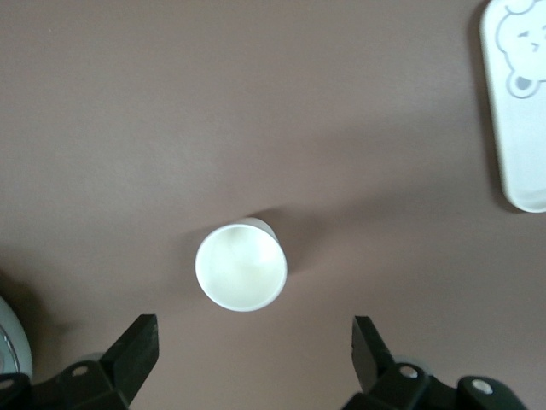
**Question:** Determine if the cup at (240, 266) is positioned left of the end effector. (Y/N)
**Answer:** Y

**Question:** remaining TCP advance to the cup at (240, 266), in centimetres?
**Answer:** approximately 19.8 centimeters

